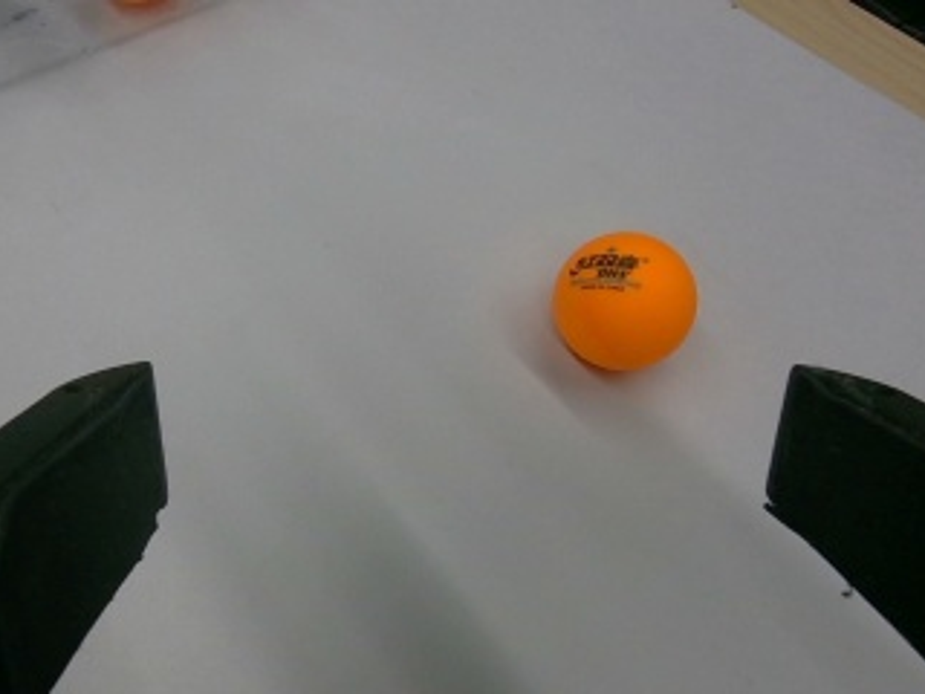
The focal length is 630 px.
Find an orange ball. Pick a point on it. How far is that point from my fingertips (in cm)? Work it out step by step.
Where the fingertips would meet: pixel (462, 382), depth: about 11.2 cm
Orange ball: pixel (622, 305), depth: about 16.3 cm
Forward = object depth - fingertip depth = 16.3 - 11.2 = 5.1 cm
Right of the fingertips: about 4.6 cm
Down from the fingertips: about -1.7 cm
Straight-line distance = sqrt(forward^2 + right^2 + down^2) = sqrt(5.1^2 + 4.6^2 + (-1.7)^2) = 7.1 cm
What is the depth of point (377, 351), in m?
0.189
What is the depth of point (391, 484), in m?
0.169
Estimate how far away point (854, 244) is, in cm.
22.4
